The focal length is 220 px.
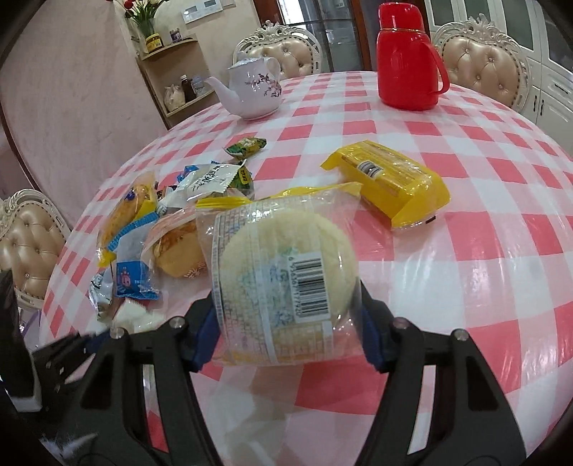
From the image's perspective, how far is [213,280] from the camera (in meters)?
0.094

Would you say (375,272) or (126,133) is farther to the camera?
(126,133)

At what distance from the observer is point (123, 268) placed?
6.93 inches

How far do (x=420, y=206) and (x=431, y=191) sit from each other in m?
0.017

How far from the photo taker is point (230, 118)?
52.5 cm

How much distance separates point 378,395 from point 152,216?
24.7cm

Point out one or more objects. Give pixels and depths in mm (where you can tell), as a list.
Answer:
- counter [483,251]
- yellow pack [390,182]: 158 mm
- teapot [254,89]: 397 mm
- round cake [282,272]: 90 mm

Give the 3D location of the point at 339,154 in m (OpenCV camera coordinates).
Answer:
(0.049, -0.068, 0.204)

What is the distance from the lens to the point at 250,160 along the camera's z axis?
321 millimetres

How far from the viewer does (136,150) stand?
2.896 ft

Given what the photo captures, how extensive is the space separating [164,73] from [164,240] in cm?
126.2

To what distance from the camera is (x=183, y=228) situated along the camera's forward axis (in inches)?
6.53

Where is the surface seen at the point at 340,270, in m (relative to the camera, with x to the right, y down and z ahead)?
(0.022, 0.020, 0.091)

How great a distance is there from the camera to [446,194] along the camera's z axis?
0.155 metres

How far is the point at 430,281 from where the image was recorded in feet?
0.441

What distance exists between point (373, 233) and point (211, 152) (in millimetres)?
337

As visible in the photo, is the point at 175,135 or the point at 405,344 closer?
the point at 405,344

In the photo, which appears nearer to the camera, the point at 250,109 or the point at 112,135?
the point at 250,109
